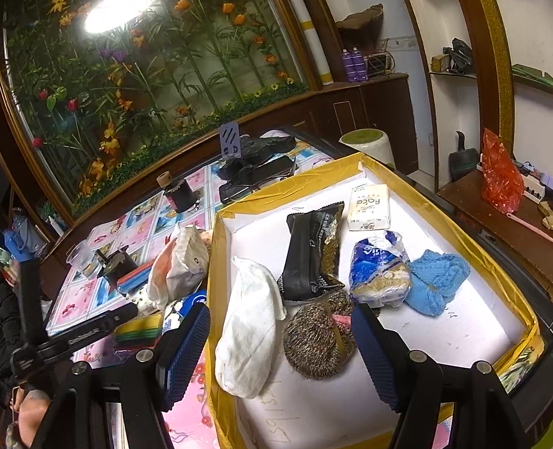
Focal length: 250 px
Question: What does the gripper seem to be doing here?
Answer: It seems to be reaching into the tray to pick up or sort the items there.

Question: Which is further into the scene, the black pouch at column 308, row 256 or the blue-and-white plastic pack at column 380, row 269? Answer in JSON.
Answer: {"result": "black pouch"}

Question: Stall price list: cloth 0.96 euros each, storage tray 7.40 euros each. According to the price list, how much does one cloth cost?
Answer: One cloth costs 0.96 euros.

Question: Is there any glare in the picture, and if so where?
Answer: Yes, there's a bright white glare at the top of the picture, over the floral panel.

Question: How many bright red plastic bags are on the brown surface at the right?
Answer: There is one bright red plastic bag there.

